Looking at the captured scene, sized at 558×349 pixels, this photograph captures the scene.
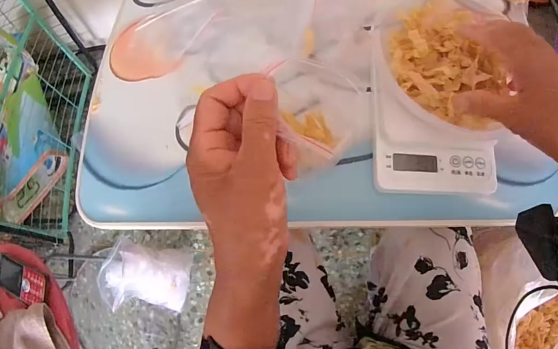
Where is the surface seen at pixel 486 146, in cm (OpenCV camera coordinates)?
(22.0, -3.5, 33.7)

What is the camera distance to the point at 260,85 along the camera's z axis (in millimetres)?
234

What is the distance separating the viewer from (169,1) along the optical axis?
420 mm

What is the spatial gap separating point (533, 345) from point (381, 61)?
0.579m

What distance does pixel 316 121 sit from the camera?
0.316 m

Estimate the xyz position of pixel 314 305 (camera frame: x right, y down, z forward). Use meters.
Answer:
(0.040, 0.161, 0.417)

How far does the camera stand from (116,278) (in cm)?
67.1

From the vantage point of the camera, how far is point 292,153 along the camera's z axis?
244 mm

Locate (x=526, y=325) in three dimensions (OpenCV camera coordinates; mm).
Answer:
(445, 274, 491)

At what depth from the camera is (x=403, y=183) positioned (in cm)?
33.1

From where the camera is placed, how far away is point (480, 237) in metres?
0.490

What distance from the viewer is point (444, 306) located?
0.383 m

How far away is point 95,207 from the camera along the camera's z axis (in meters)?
0.364
